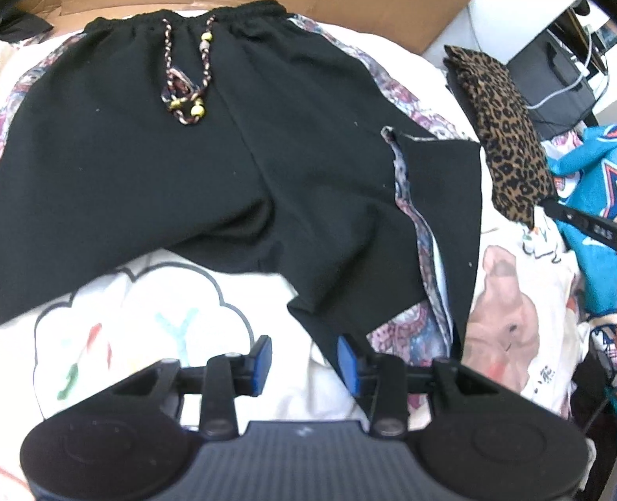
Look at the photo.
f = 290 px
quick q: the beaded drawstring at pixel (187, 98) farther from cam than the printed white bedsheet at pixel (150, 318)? Yes.
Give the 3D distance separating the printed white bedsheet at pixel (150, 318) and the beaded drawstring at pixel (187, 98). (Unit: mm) 195 mm.
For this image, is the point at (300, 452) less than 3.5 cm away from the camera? No.
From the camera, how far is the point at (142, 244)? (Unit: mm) 172 mm.
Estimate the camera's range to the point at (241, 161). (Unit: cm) 22.4 cm.
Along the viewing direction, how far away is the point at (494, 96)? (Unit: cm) 35.1 cm.
